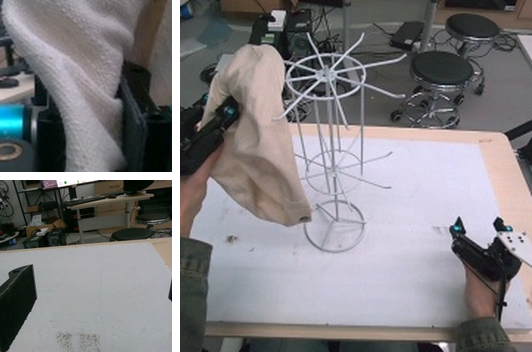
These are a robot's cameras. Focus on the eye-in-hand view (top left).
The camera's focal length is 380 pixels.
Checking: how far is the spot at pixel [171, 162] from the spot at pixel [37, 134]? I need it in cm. 3.1 centimetres.
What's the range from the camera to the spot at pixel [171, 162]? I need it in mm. 86 millimetres.
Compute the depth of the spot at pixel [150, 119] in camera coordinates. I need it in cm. 8.5 centimetres.
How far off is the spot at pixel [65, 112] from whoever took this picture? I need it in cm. 8.9 centimetres.
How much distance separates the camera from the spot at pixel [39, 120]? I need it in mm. 87 millimetres.
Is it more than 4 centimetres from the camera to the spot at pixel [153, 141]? Yes.
